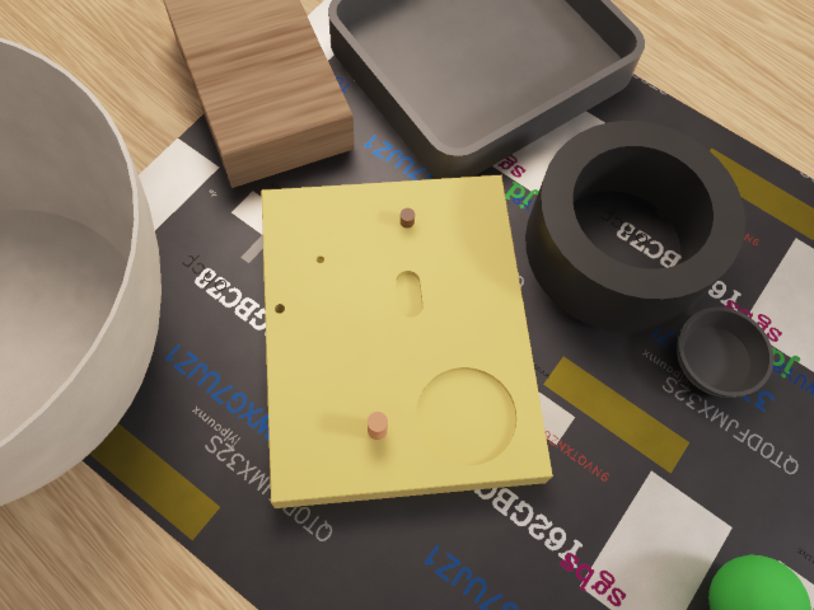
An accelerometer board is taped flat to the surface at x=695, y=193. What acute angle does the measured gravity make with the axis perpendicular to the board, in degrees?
90 deg.

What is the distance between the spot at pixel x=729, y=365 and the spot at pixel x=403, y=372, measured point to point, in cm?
18.2 cm.

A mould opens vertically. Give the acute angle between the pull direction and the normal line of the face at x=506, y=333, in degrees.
0 deg.

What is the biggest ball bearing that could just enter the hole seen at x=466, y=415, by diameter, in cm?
5.2 cm.

